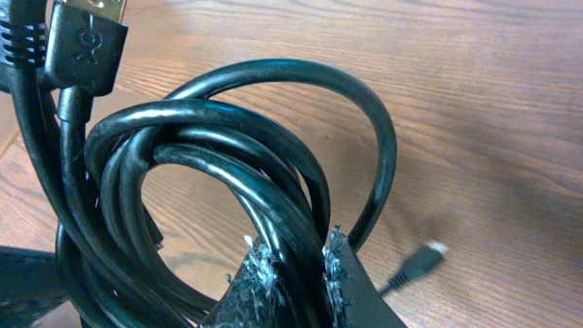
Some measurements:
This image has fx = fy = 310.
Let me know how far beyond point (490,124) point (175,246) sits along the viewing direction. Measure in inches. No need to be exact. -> roughly 3 inches
